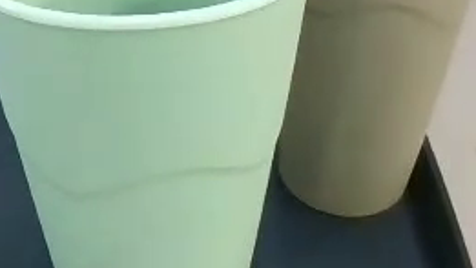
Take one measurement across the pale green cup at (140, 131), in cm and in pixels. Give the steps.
Actual size ≈ 7.1 cm
Edge pixels: (4, 105), (271, 157)
Apparent size = √((271 - 4)² + (157 - 105)²) = 272 px
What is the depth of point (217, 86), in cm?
14.1
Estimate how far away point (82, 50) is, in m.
0.131
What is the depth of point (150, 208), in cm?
16.6
